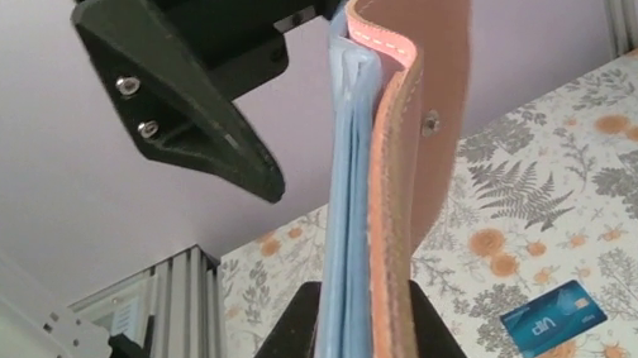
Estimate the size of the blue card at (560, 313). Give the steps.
Actual span ≈ 8.5 cm
Edges: (513, 339), (591, 298)
Span in the image = √((591 − 513)² + (339 − 298)²) = 88 px
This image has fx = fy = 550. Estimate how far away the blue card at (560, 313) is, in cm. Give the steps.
Depth = focal length × actual span / span in the image = 550 × 8.5 / 88 = 53.1 cm
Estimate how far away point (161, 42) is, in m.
0.156
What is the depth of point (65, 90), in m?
0.673
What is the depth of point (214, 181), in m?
0.781
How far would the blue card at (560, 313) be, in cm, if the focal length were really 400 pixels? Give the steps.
Depth = focal length × actual span / span in the image = 400 × 8.5 / 88 = 38.6 cm
